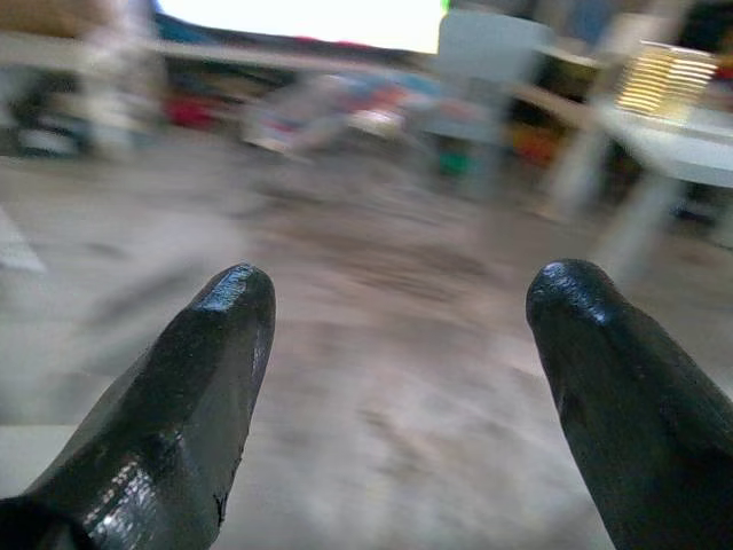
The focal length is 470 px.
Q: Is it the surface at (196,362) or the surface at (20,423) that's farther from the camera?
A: The surface at (20,423)
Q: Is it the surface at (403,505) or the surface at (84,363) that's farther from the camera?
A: The surface at (84,363)
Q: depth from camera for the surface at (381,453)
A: 90.5 cm
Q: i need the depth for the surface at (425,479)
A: 87.7 cm
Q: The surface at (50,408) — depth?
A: 89.4 cm
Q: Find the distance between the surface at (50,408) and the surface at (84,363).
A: 10.9 cm
